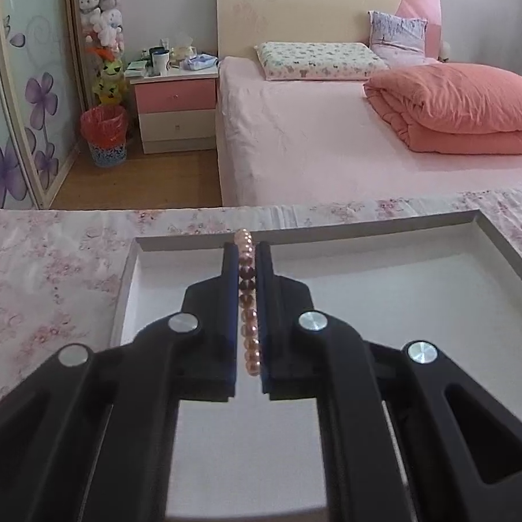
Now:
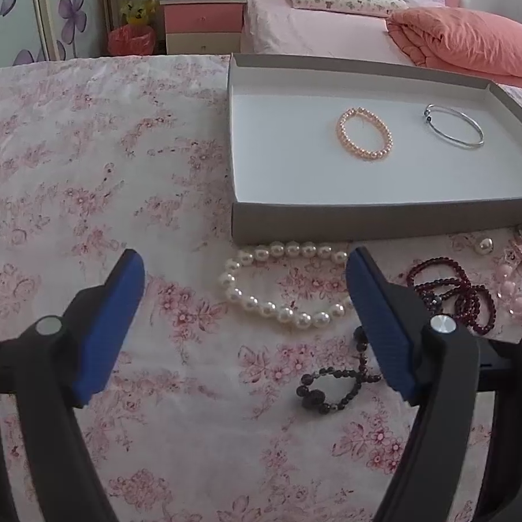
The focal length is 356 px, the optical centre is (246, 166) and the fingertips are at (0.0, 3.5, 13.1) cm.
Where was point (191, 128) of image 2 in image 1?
[89, 341]
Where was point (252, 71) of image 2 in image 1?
[161, 255]
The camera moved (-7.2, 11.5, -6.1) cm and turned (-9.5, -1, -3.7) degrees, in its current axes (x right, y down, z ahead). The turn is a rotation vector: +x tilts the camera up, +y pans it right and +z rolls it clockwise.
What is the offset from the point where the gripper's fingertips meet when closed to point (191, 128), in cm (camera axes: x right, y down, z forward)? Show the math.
In image 1: (89, 341)
Lens distortion: too large to triangulate
Depth by eye: about 29.5 cm
Right of the camera = (x - centre x) * depth / focal length = (191 - 246) * 29.5 / 356 = -4.6 cm
Down from the camera = (y - centre y) * depth / focal length = (128 - 166) * 29.5 / 356 = -3.1 cm
From the fingertips = (right, down, depth) - fingertips = (-4.6, -3.1, 29.5) - (0.0, 3.5, 13.1) = (-4.6, -6.6, 16.4) cm
Between the fingers? no
